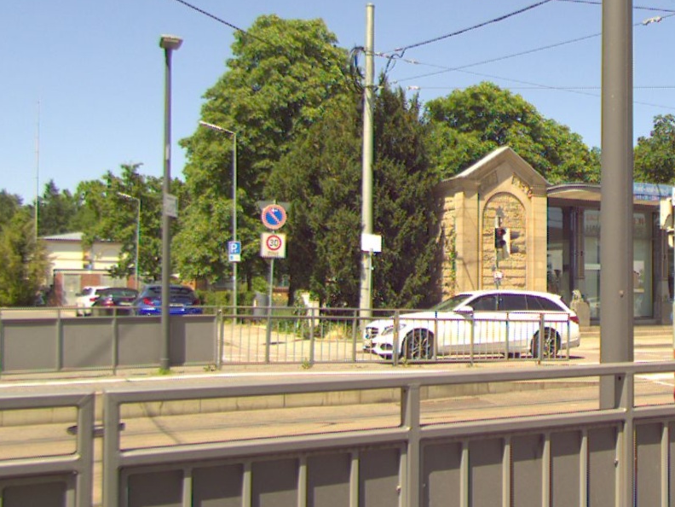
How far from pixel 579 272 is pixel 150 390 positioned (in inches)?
698

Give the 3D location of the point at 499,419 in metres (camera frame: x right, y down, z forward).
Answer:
(1.78, 1.76, 9.08)

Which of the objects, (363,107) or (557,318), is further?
(363,107)

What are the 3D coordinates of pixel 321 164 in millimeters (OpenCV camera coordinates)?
(-372, -2477, 25046)

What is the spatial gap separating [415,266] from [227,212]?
1591 cm

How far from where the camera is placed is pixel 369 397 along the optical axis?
11.2m

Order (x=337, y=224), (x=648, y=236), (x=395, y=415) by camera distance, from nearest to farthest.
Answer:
(x=395, y=415)
(x=337, y=224)
(x=648, y=236)

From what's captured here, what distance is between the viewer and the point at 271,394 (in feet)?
35.4

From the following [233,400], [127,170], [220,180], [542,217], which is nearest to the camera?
[233,400]

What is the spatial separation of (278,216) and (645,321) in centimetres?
1223

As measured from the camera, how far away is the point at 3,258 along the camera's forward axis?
2714 inches

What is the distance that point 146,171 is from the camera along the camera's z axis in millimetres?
64360

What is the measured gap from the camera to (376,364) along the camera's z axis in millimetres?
13043

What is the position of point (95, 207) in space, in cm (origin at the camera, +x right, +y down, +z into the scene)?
(-1691, -313, 6545)

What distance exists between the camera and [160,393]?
1035cm

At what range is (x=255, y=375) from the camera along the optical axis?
10.8 metres

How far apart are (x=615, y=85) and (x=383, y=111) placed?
2227 cm

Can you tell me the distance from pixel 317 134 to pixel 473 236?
5.81m

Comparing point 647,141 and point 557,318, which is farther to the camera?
point 647,141

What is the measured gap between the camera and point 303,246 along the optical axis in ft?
84.2

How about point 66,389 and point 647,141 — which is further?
point 647,141

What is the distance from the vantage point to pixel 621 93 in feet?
8.62

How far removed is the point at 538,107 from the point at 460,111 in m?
4.27
